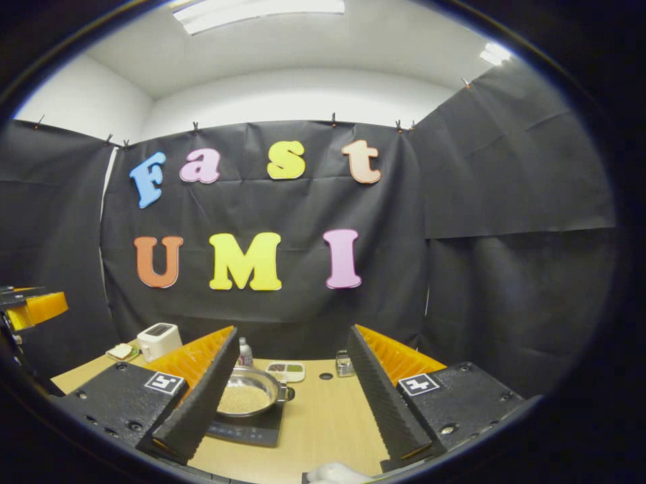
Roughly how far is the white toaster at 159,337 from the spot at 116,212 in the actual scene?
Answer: Approx. 911 mm
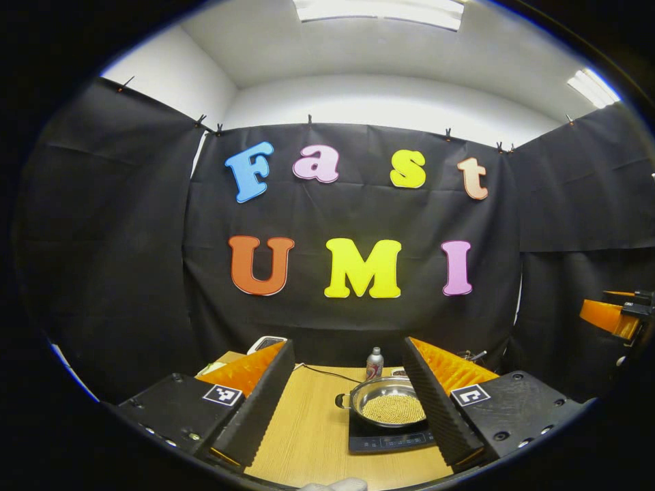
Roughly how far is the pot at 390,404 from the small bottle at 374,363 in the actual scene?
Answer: Approx. 198 mm
